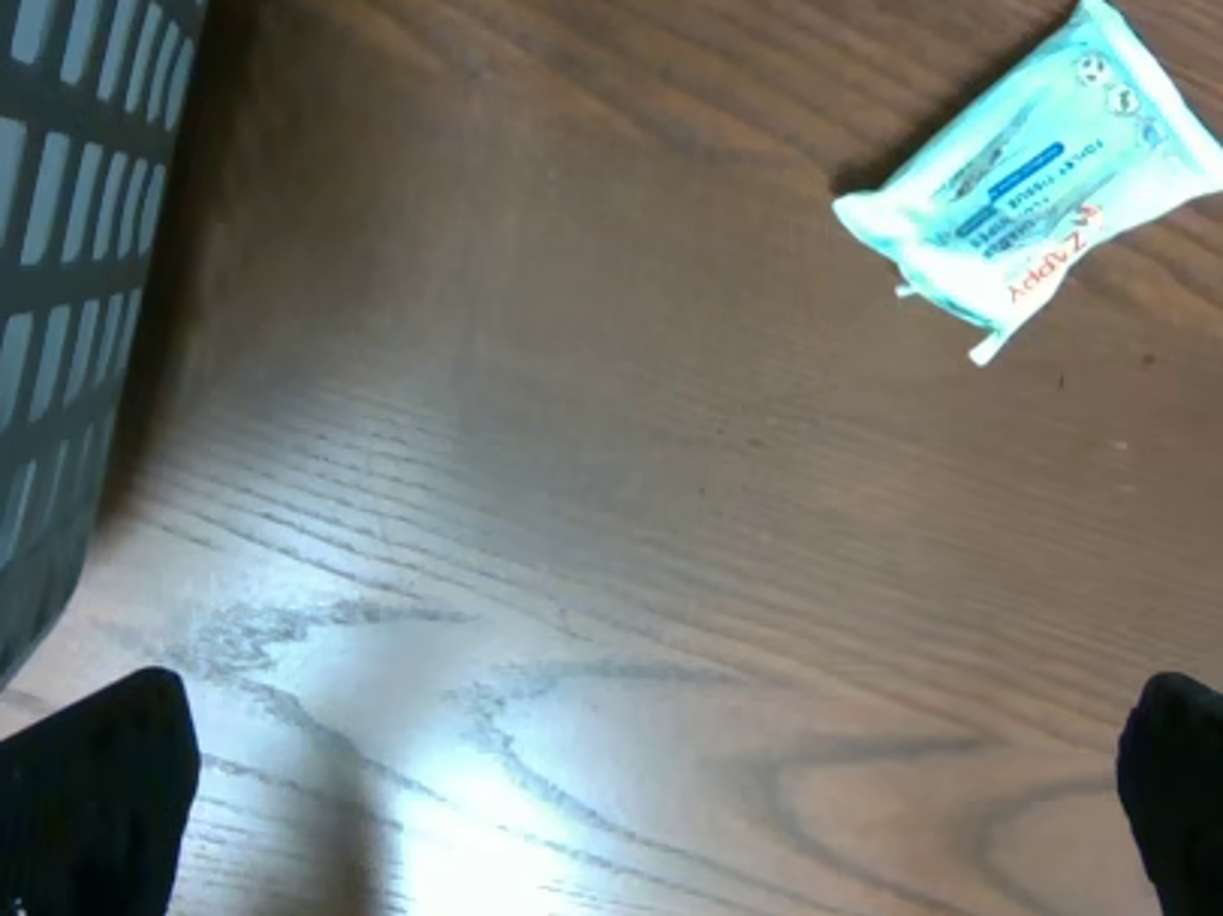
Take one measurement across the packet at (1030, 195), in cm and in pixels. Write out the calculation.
Physical size ≈ 12.6 cm
Edge pixels: (910, 295), (1170, 80)
Size in pixels = sqrt((1170 - 910)^2 + (295 - 80)^2) = 337 px
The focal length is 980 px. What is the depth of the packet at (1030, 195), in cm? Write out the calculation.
Distance from the camera = focal length * physical size / size in pixels = 980 * 12.6 / 337 = 36.6 cm
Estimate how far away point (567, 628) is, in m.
0.361
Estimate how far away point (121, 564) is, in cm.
33.4
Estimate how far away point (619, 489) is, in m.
0.358
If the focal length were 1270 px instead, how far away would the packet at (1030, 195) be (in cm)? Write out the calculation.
Distance from the camera = focal length * physical size / size in pixels = 1270 * 12.6 / 337 = 47.5 cm
